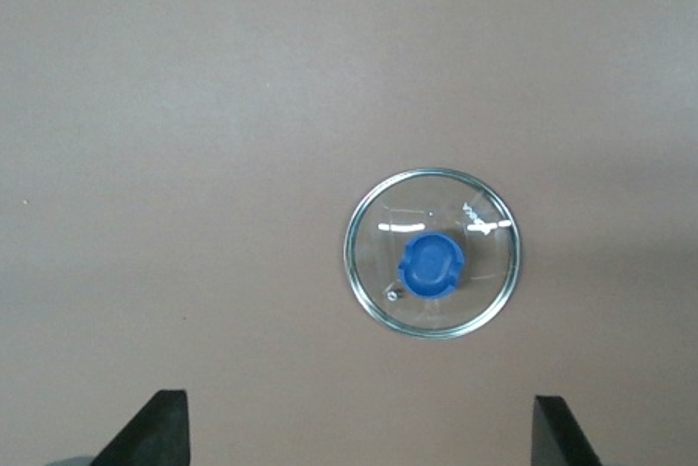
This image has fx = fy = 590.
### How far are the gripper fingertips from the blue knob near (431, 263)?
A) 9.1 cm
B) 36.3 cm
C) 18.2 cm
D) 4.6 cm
B)

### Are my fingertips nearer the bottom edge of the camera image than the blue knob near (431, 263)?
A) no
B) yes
B)

